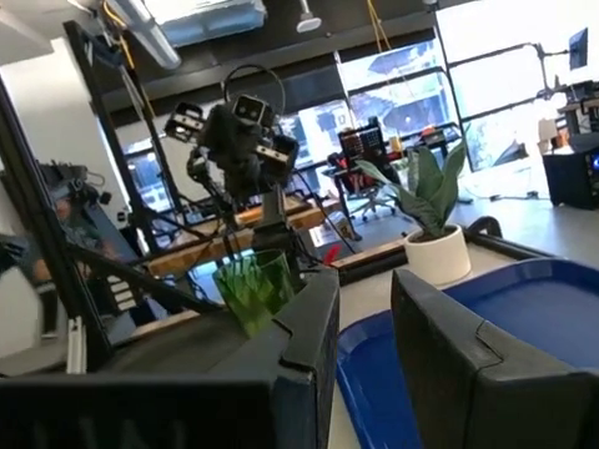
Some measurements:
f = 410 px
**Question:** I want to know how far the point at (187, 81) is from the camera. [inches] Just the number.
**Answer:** 186.9

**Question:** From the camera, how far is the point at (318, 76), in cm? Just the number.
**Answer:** 481.9

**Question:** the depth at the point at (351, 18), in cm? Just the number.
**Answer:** 477.3

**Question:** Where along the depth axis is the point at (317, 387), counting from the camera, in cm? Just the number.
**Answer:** 6.2

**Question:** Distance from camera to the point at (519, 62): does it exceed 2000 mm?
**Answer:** Yes

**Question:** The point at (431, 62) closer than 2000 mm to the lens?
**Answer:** No

